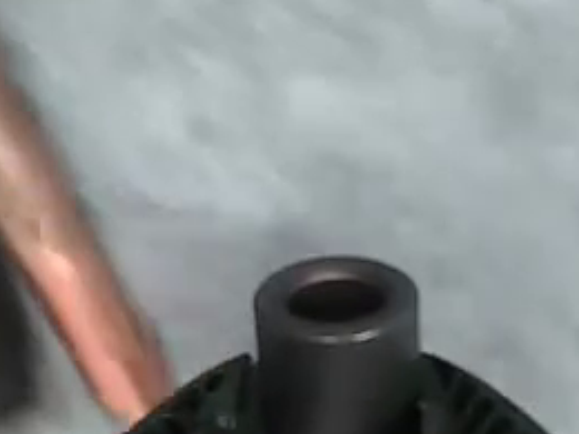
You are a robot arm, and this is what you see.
In this image, the depth of the surface at x=513, y=161 is roughly 13.3cm.
The surface at x=132, y=21 appears at a camera distance of 12.5cm.
The surface at x=139, y=397 is farther from the camera than the surface at x=190, y=406 by 2.2cm.
Along the camera's viewing axis, the surface at x=248, y=96 is 12.9cm out.
